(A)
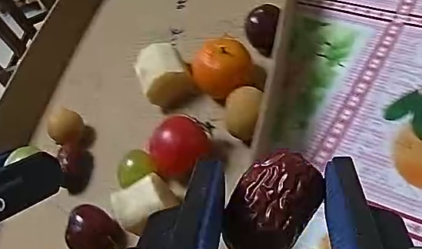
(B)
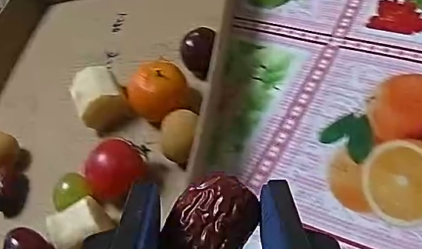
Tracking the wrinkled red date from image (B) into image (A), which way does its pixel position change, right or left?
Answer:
right
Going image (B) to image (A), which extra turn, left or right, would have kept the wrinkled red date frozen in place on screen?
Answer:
right
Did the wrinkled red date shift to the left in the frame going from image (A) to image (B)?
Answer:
yes
